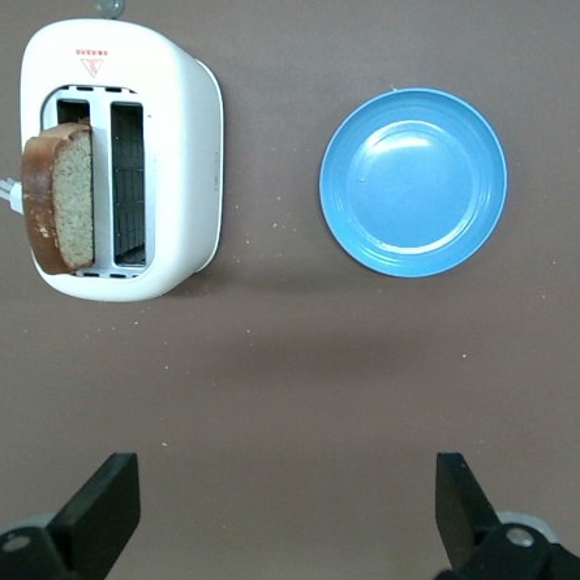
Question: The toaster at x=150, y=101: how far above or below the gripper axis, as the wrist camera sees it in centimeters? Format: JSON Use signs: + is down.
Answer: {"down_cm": -17.4}

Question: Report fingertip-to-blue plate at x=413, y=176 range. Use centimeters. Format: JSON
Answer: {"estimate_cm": 43.2}

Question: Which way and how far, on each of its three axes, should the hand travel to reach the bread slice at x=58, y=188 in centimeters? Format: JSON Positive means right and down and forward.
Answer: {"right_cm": -16.7, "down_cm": -10.4, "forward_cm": 18.3}

